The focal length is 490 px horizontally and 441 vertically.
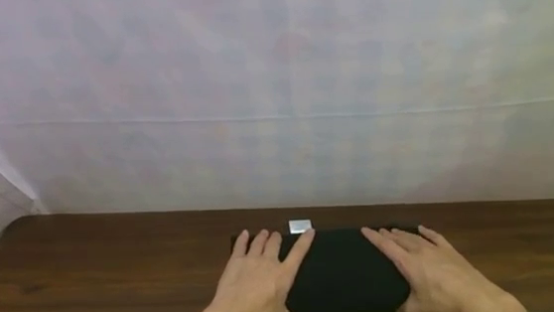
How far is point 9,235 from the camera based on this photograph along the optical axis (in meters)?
0.756

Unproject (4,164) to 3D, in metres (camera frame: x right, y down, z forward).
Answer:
(-0.384, 0.013, 0.674)

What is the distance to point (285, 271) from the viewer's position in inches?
21.43

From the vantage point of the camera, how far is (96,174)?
67.6 centimetres

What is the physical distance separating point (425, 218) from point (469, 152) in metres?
0.153

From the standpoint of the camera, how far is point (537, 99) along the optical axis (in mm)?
557

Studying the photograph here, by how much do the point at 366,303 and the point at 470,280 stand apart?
147 mm

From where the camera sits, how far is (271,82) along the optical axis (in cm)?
52.8

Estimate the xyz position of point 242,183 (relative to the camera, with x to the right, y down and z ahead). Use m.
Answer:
(-0.049, 0.042, 0.678)

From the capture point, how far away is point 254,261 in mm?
553

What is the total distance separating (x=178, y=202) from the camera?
724 millimetres

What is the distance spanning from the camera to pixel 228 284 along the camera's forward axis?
20.64 inches

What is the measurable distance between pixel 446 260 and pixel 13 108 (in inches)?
21.16

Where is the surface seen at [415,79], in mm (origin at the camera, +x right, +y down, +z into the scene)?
(148, -91, 523)

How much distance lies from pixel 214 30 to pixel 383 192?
0.371 metres

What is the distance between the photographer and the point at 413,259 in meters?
0.535
